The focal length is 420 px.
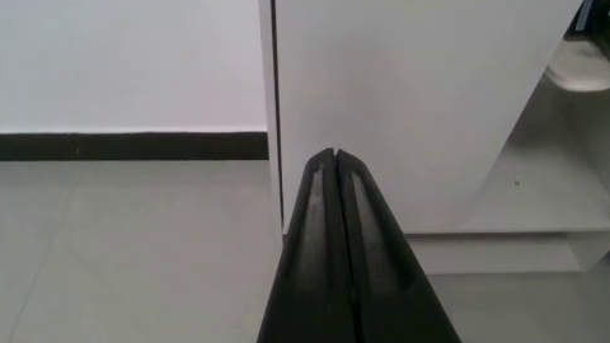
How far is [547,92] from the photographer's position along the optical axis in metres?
0.65

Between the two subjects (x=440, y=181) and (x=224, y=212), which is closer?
(x=440, y=181)

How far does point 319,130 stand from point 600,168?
439 millimetres

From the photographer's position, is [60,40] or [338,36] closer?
[338,36]

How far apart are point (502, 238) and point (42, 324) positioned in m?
0.68

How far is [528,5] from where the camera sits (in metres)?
0.29

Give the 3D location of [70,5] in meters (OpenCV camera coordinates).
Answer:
(-0.304, -0.215, 0.529)

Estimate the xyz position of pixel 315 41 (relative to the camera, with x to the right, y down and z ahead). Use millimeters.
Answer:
(7, -95, 303)

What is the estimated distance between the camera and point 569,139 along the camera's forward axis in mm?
609

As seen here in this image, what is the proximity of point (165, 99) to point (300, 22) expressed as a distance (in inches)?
16.12

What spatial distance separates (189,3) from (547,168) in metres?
0.53

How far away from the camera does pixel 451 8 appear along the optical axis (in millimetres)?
290

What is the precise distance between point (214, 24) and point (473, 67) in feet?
1.18

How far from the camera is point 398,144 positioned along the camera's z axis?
0.39 m

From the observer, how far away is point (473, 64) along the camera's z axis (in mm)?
326

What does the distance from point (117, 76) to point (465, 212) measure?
51.7 cm

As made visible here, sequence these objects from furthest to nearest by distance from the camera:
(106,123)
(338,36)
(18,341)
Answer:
(106,123) > (18,341) > (338,36)

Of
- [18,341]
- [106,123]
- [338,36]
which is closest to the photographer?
[338,36]

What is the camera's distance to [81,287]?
58.5cm

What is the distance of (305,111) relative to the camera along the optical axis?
1.158ft

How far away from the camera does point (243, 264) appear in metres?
0.61

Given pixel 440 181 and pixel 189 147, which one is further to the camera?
pixel 189 147

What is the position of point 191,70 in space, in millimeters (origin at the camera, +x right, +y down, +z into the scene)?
(-168, -148, 605)
